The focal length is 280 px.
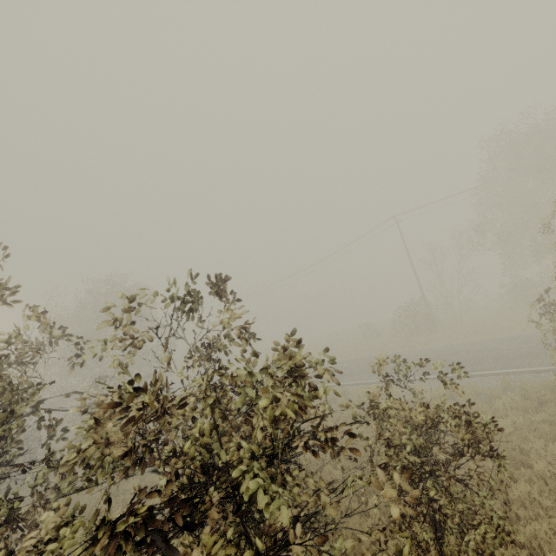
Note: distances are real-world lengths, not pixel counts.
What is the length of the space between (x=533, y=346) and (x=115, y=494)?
69.1 feet

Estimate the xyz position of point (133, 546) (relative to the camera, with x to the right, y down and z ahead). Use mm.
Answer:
(-922, 1708, 1771)

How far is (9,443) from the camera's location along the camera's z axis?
12.6 feet

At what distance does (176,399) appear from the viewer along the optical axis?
2.71 meters

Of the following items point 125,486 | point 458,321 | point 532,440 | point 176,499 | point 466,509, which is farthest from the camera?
point 458,321

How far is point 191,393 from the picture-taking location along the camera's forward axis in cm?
335

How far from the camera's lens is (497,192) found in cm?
2364

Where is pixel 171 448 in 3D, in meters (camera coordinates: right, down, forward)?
(-0.99, 1.59, 2.59)

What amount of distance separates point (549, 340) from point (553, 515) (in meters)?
12.7

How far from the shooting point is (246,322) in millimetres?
3703

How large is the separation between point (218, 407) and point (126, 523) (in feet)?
4.31

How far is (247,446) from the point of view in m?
2.40

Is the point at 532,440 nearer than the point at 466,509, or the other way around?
the point at 466,509

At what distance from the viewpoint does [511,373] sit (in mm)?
12328

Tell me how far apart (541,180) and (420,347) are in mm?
14112

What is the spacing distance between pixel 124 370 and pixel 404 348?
26.1 m

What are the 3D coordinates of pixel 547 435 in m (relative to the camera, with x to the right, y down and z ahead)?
(7.02, 4.10, 7.23)

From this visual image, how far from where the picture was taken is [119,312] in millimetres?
26109

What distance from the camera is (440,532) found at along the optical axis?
149 inches

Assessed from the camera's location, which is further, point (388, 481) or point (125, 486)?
point (125, 486)

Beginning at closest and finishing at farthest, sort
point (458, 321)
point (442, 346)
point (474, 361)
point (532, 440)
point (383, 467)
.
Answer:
point (383, 467) → point (532, 440) → point (474, 361) → point (442, 346) → point (458, 321)

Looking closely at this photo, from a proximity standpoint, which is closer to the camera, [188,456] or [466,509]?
[188,456]
